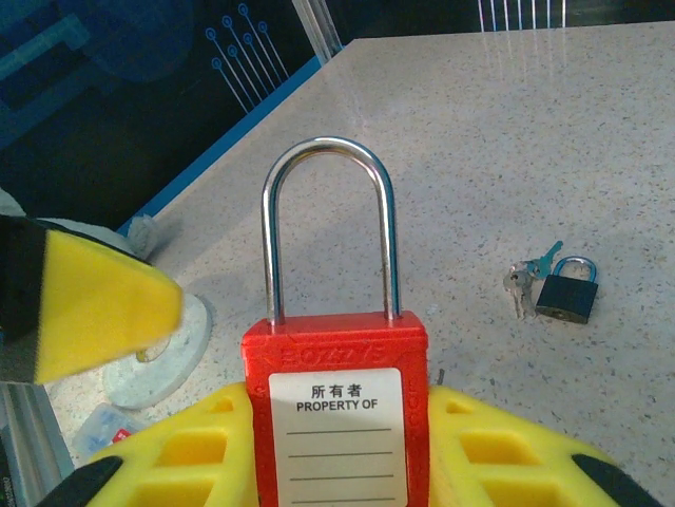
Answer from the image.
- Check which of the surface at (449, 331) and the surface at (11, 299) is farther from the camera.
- the surface at (449, 331)
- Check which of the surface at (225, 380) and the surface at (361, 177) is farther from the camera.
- the surface at (361, 177)
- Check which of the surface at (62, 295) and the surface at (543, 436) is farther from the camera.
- the surface at (62, 295)
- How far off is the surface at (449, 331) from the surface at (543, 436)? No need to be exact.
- 242 mm
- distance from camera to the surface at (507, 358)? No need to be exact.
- 273 mm
